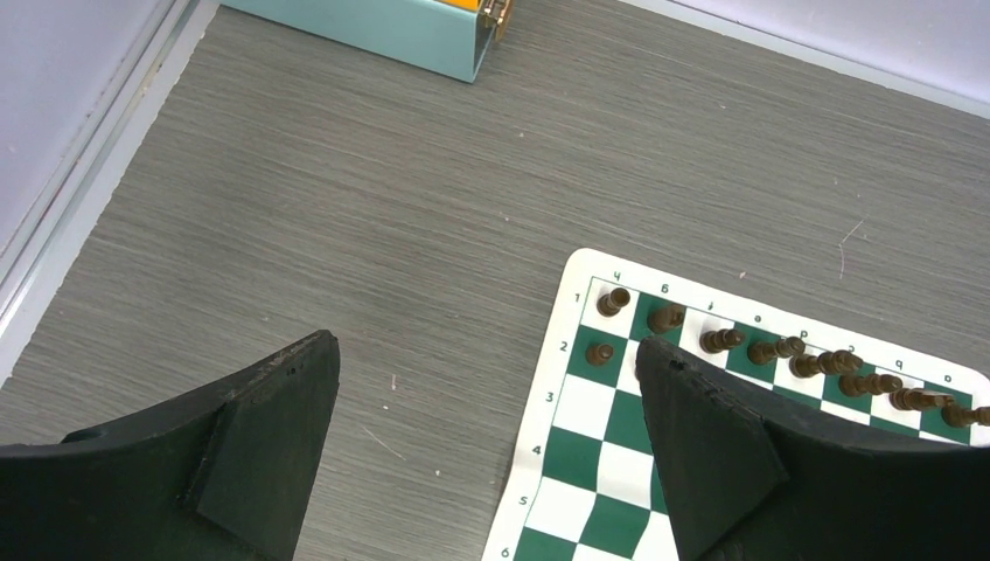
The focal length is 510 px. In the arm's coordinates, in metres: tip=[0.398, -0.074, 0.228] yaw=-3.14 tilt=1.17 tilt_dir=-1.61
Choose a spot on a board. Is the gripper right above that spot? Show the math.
Board: at (583, 511)
Spot straight below the gripper: (461, 397)
Error right in the image ≈ 0.082 m
Error up in the image ≈ -0.073 m
Image right, in the arm's axes = (cos(yaw), sin(yaw)) = (cos(-3.14), sin(-3.14)) = (-1.000, -0.002)
Image up, in the arm's axes = (-sin(yaw), cos(yaw)) = (0.002, -1.000)
Move = error right * image right + error up * image up = 0.082 * (-1.000, -0.002) + (-0.073) * (0.002, -1.000) = (-0.082, 0.073) m
New position = tip + move = (0.398, -0.074) + (-0.082, 0.073) = (0.316, -0.001) m
Length of the move = sqrt((-0.082)^2 + 0.073^2) = 0.110 m
Lined up (within 0.02 m)? 0.110 >= 0.02, so no
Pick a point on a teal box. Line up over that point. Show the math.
Teal box: at (427, 34)
Spot straight below the gripper: (461, 397)
Error right in the image ≈ -0.031 m
Error up in the image ≈ 0.250 m
Image right, in the arm's axes = (cos(yaw), sin(yaw)) = (cos(-3.14), sin(-3.14)) = (-1.000, -0.002)
Image up, in the arm's axes = (-sin(yaw), cos(yaw)) = (0.002, -1.000)
Move = error right * image right + error up * image up = -0.031 * (-1.000, -0.002) + 0.250 * (0.002, -1.000) = (0.032, -0.250) m
New position = tip + move = (0.398, -0.074) + (0.032, -0.250) = (0.430, -0.324) m
Length of the move = sqrt(0.032^2 + (-0.250)^2) = 0.252 m
Already lined up (within 0.02 m)? 0.252 >= 0.02, so no
